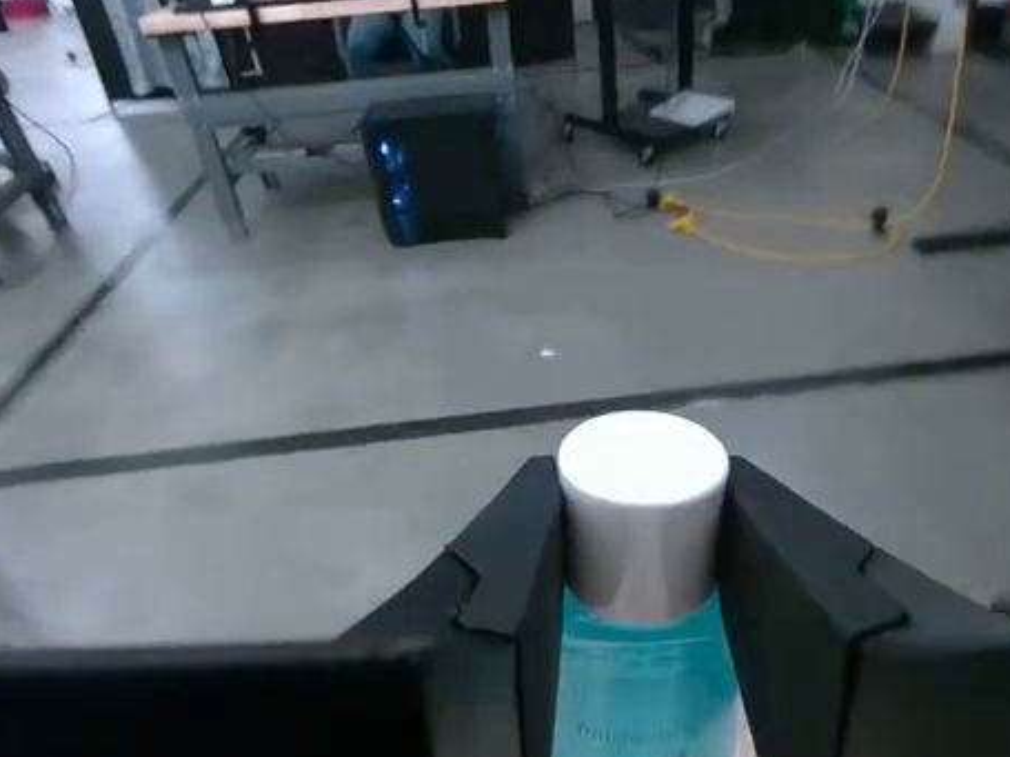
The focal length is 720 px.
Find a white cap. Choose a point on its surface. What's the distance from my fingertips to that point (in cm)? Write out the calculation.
Where the fingertips would meet: pixel (645, 491), depth: about 10.9 cm
White cap: pixel (640, 460), depth: about 9.6 cm
Ahead = object depth - fingertip depth = 9.6 - 10.9 = -1.3 cm
Right of the fingertips: about -0.2 cm
Down from the fingertips: about -0.6 cm
Distance = sqrt(ahead^2 + right^2 + down^2) = sqrt((-1.3)^2 + (-0.2)^2 + (-0.6)^2) = 1.4 cm
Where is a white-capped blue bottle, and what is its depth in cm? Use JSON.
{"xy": [647, 709], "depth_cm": 10.1}
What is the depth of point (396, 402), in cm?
196.0
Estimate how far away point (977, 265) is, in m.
2.36
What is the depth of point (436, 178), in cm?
261.3
